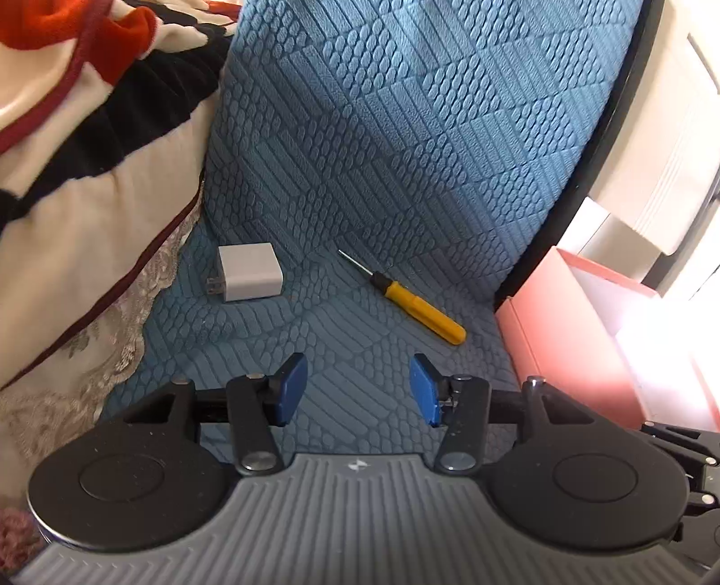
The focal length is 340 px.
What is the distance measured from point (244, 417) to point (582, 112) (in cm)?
36.3

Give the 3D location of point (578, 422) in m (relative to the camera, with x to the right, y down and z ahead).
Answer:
(0.058, 0.037, 0.069)

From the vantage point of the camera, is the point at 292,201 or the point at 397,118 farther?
the point at 292,201

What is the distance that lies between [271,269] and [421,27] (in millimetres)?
249

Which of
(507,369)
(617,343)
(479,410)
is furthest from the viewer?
(617,343)

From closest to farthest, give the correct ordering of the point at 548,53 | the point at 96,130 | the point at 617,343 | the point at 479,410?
the point at 479,410 < the point at 96,130 < the point at 548,53 < the point at 617,343

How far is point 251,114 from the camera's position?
0.841ft

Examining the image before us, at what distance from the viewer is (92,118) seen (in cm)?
13.3

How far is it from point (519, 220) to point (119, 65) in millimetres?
386

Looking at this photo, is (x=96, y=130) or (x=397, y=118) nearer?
(x=96, y=130)

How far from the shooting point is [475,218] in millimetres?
331

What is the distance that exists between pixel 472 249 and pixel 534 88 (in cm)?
18.6

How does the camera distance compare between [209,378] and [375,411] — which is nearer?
[209,378]

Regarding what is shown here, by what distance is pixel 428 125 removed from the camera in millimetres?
275

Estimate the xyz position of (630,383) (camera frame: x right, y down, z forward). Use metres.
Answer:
(0.216, 0.080, 0.193)

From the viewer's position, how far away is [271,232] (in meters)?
0.316

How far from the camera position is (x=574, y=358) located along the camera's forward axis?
261mm

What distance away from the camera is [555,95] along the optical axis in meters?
0.243

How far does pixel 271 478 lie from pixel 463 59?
31.2 centimetres

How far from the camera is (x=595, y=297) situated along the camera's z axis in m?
0.383

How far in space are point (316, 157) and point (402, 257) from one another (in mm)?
142

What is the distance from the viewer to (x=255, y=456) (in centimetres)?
6.2

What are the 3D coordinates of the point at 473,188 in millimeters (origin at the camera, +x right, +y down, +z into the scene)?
(114, -93, 312)
